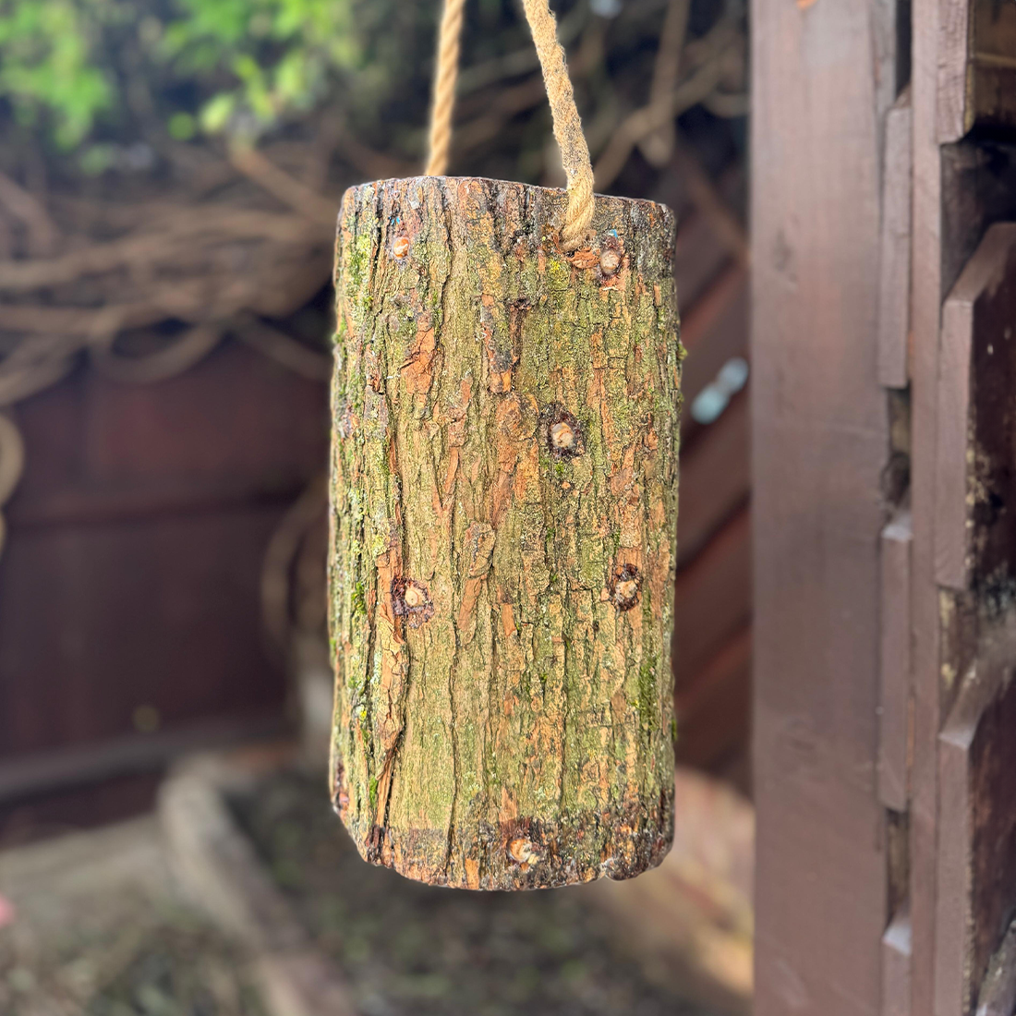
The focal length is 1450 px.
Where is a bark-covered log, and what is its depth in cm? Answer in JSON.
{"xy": [501, 532], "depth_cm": 40.5}
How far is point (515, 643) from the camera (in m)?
0.408
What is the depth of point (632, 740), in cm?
42.2
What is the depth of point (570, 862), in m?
0.414
